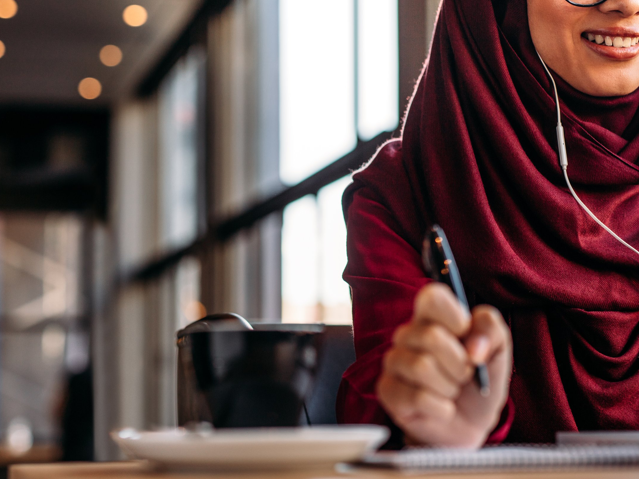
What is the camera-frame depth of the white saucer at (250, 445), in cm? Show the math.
Opposite edges: (117, 443), (387, 440)
Physical size across the line of sight ~ 17.8 cm
Apparent size = sqrt((387 - 117)**2 + (443 - 440)**2) = 270 px
Focal length ~ 1040 px
Depth = focal length * physical size / apparent size = 1040 * 17.8 / 270 = 68.6 cm
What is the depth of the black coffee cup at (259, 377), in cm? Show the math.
Opposite edges: (177, 369), (315, 369)
Physical size across the line of sight ~ 11.1 cm
Apparent size = 315 - 177 = 138 px
Depth = focal length * physical size / apparent size = 1040 * 11.1 / 138 = 83.7 cm
